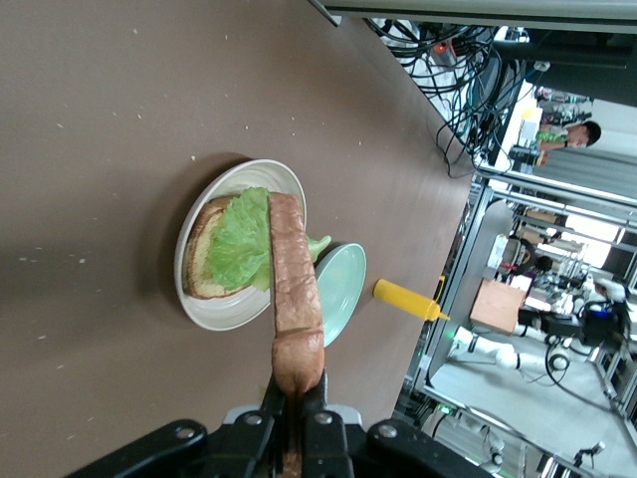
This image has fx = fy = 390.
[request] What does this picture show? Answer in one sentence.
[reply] A robot gripper holds a long strip that looks like bacon over a plate with bread and lettuce on a brown table.
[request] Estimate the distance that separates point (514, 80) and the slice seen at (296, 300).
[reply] 51.0 in
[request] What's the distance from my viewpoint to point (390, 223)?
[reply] 34.3 in
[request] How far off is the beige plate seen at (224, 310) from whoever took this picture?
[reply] 17.6 in
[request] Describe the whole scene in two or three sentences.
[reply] A black gripper holds a long, pinkish-brown strip of what looks like bacon above a pale plate with a slice of bread and green lettuce. A mint-green dish and a yellow squeeze bottle are also on the brown tabletop, which is scattered with small crumbs. In the background is a cluttered lab-like space with tangled cables, metal frames, robotic equipment and a person in a dark cap.
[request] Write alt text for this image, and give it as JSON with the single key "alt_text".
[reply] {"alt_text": "A black robot gripper holding a bacon-like strip over a plate of bread and lettuce, with a mint-green dish and a yellow bottle nearby"}
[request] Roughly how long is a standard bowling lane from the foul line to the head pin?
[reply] It is about 60 feet, or roughly 18 metres, long.
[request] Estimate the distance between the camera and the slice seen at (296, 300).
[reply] 5.6 in
